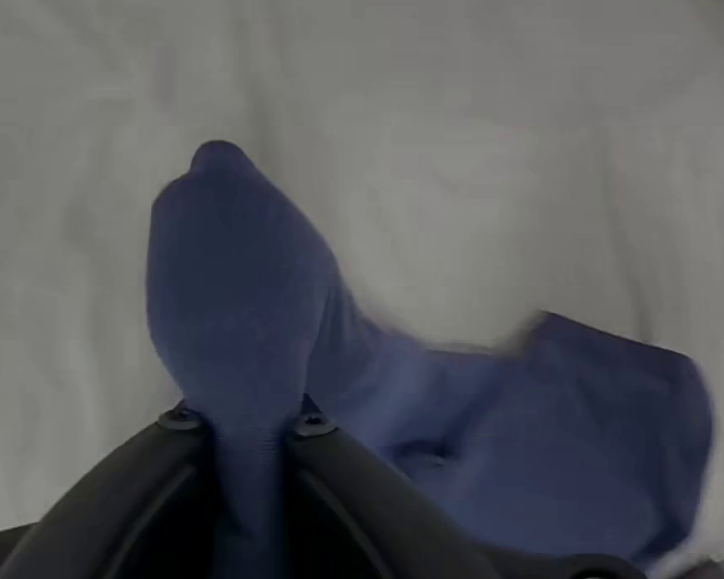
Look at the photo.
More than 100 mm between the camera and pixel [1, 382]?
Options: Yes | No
Yes
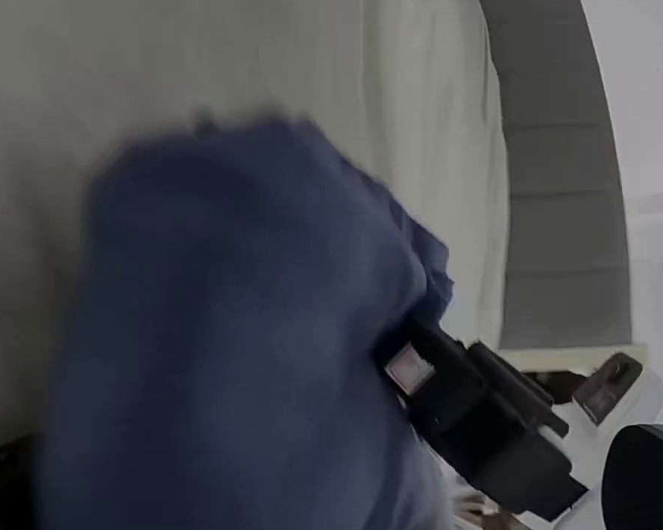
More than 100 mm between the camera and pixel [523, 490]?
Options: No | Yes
Yes
